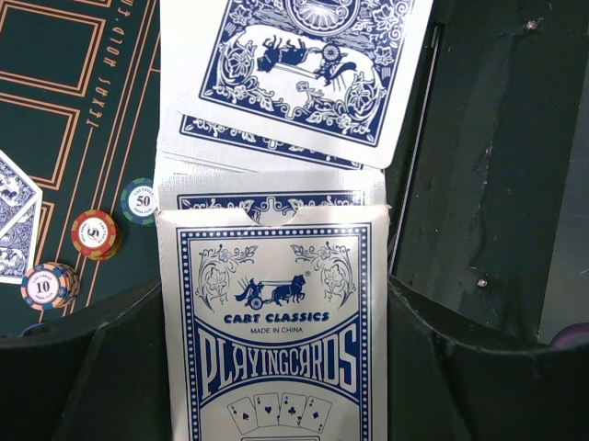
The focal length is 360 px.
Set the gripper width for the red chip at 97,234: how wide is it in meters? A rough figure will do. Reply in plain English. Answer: The span of the red chip at 97,234 from edge to edge is 0.04 m.
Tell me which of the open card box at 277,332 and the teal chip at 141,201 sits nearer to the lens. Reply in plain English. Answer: Between the open card box at 277,332 and the teal chip at 141,201, the lens is nearest to the open card box.
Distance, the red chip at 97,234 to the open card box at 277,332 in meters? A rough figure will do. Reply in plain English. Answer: The direct distance between the red chip at 97,234 and the open card box at 277,332 works out to 0.27 m.
